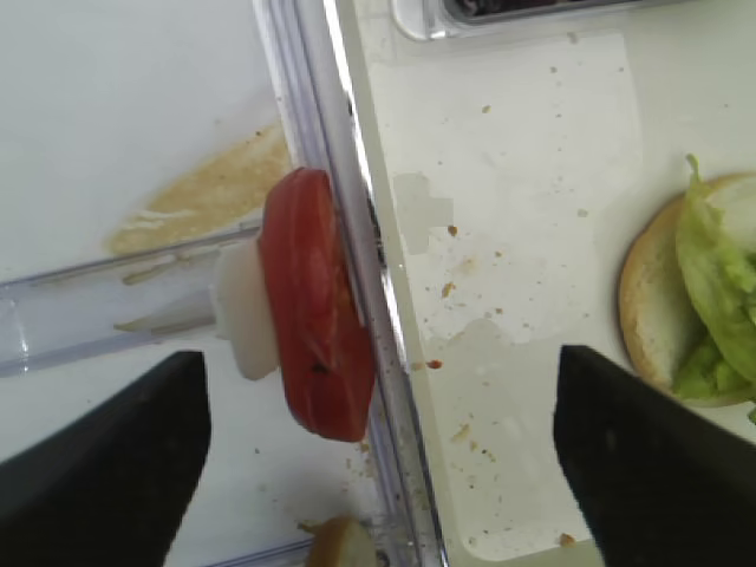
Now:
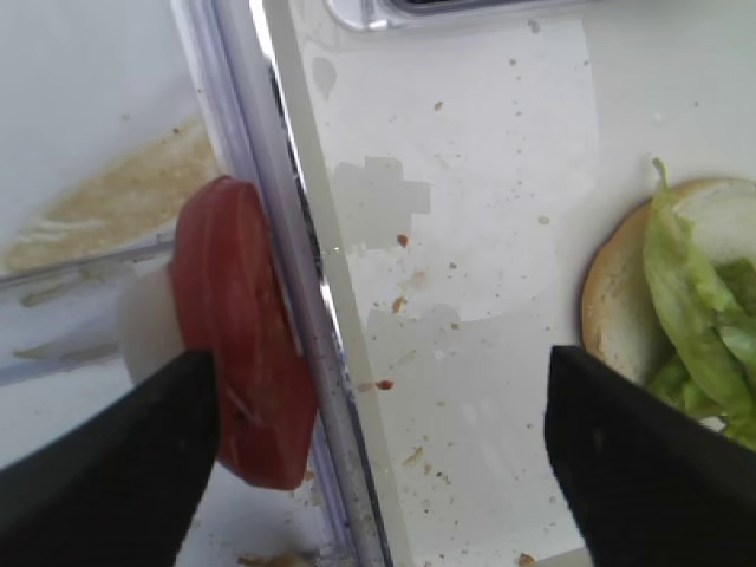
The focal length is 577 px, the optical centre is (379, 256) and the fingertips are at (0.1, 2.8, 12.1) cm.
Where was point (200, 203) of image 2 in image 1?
[285, 186]
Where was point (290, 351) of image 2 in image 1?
[354, 323]
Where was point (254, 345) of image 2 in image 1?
[331, 300]
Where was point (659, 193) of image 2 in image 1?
[692, 185]
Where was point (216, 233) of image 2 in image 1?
[301, 208]
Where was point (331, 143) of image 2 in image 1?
[390, 142]
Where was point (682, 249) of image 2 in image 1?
[712, 235]
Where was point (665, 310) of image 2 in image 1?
[697, 292]
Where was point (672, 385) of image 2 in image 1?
[706, 366]
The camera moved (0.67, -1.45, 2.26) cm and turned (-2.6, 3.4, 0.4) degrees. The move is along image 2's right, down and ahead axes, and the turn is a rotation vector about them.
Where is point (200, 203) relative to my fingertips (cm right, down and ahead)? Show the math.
Match in image 1: (285, 186)
Lens distortion: small
Without the rotation = (285, 186) rotated by (2.6, -3.4, -0.4) degrees = (248, 159)
Parallax in x = 248 - 200 = 48 px
Pixels from centre = 248 - 379 = -131 px
Depth = (focal length * move right - pixels from centre * move ahead) / parallax = (577 * 0.67 - (-131) * 2.26) / 48 = (386.59 - (-296.06)) / 48 = 682.65 / 48 = 14.2 cm
Right of the camera = (x - centre x) * depth / focal length = (200 - 379) * 14.2 / 577 = -4.4 cm
Down from the camera = (y - centre y) * depth / focal length = (203 - 256) * 14.2 / 577 = -1.3 cm
From the fingertips = (right, down, depth) - fingertips = (-4.4, -1.3, 14.2) - (0.1, 2.8, 12.1) = (-4.5, -4.1, 2.1) cm
Would closing now pinch that exact spot? no
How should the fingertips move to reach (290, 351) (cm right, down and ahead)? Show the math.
Match in image 1: (354, 323)
Lens distortion: small
Without the rotation = (354, 323) rotated by (2.6, -3.4, -0.4) degrees = (320, 297)
Parallax in y = 297 - 351 = -54 px
Pixels from centre = 297 - 256 = 41 px
Depth = (focal length * move down - pixels from centre * move ahead) / parallax = (577 * (-1.45) - 41 * 2.26) / (-54) = (-836.65 - 92.66) / (-54) = -929.31 / (-54) = 17.2 cm
Right of the camera = (x - centre x) * depth / focal length = (290 - 379) * 17.2 / 577 = -2.7 cm
Down from the camera = (y - centre y) * depth / focal length = (351 - 256) * 17.2 / 577 = 2.8 cm
From the fingertips = (right, down, depth) - fingertips = (-2.7, 2.8, 17.2) - (0.1, 2.8, 12.1) = (-2.8, 0.0, 5.1) cm
Would closing now pinch that exact spot? no
